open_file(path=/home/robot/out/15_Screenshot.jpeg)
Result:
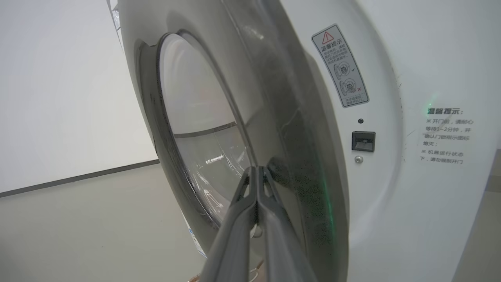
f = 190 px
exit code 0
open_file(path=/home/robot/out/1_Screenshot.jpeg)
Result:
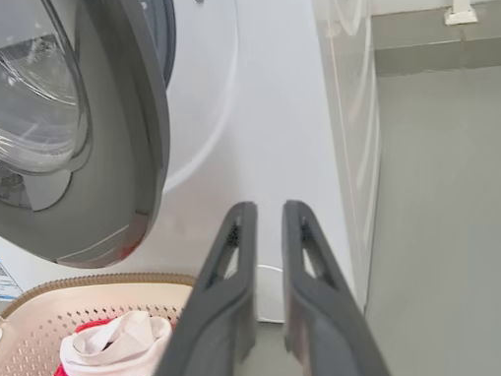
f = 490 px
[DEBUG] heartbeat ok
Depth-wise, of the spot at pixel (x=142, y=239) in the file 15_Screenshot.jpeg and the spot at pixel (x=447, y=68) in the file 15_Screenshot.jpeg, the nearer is the spot at pixel (x=447, y=68) in the file 15_Screenshot.jpeg.
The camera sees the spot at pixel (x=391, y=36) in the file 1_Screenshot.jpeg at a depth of 113 cm.
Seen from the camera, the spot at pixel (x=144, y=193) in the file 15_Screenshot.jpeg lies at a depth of 114 cm.
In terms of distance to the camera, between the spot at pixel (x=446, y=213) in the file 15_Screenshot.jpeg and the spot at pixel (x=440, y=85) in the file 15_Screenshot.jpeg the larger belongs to the spot at pixel (x=446, y=213) in the file 15_Screenshot.jpeg.
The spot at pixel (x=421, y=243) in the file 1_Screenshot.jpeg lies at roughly 72 cm from the camera.
